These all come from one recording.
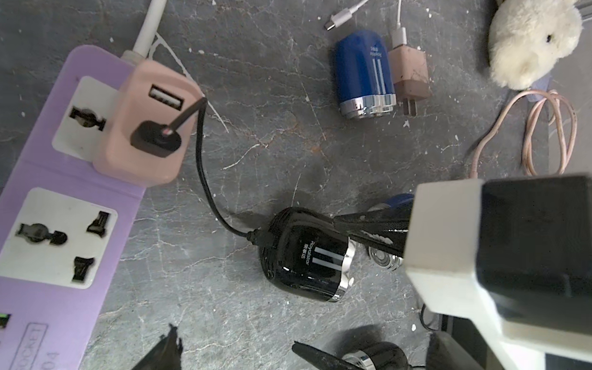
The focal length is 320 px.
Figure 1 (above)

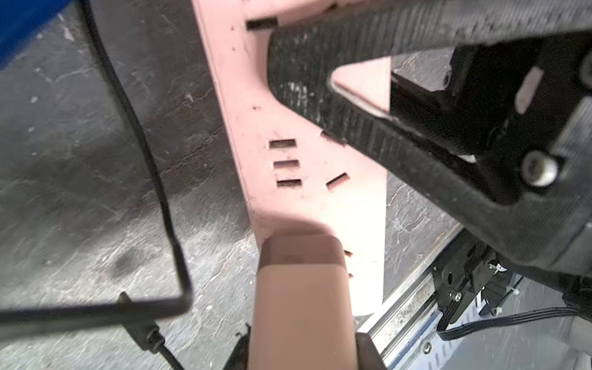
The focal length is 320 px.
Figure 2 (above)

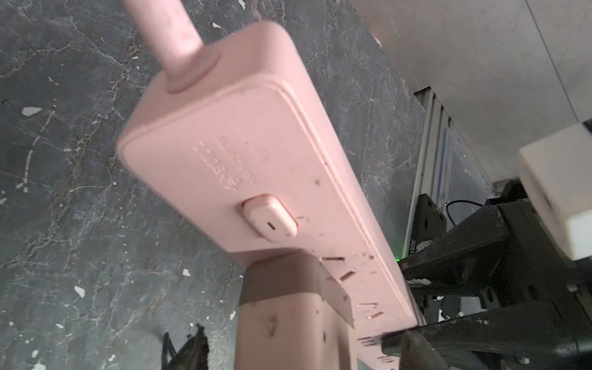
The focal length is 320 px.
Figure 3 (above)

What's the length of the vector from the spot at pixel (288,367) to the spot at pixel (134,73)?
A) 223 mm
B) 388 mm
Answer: A
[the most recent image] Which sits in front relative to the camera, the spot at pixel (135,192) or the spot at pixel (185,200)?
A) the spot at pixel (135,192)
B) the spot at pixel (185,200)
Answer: B
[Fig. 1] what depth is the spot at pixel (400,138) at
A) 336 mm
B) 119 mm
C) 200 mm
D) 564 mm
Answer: A
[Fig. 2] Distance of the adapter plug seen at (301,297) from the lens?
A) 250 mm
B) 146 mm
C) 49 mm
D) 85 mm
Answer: D
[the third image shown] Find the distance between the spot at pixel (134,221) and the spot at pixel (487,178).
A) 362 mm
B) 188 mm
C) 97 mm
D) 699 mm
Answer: D
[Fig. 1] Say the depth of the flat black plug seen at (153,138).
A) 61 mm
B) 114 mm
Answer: B
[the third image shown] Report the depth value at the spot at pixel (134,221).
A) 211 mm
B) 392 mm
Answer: A
